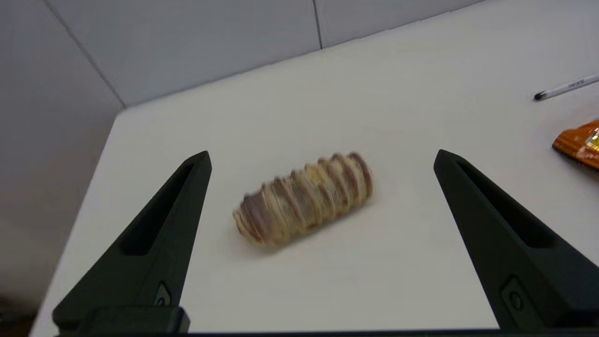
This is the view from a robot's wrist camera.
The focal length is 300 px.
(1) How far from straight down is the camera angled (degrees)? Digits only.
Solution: 45
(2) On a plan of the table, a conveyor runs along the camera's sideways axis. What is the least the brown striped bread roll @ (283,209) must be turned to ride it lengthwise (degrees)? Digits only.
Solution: 23
